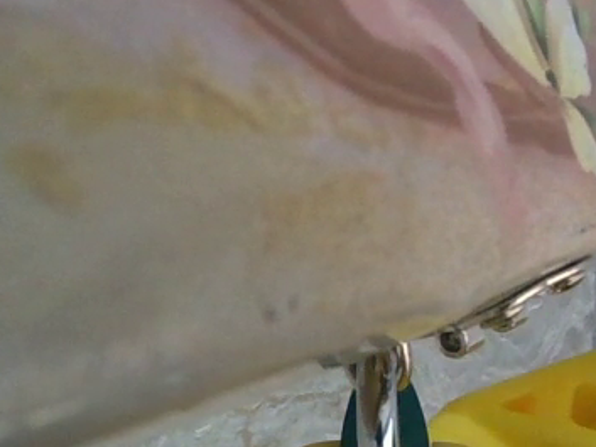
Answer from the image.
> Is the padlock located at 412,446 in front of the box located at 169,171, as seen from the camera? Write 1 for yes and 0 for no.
0
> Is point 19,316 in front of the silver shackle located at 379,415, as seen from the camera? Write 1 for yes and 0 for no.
1
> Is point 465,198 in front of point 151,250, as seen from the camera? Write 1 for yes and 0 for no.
0
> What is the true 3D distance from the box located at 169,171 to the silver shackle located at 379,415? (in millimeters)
40
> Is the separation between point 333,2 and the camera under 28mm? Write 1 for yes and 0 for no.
0
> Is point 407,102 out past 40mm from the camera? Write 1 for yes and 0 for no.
1
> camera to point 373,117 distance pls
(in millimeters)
66
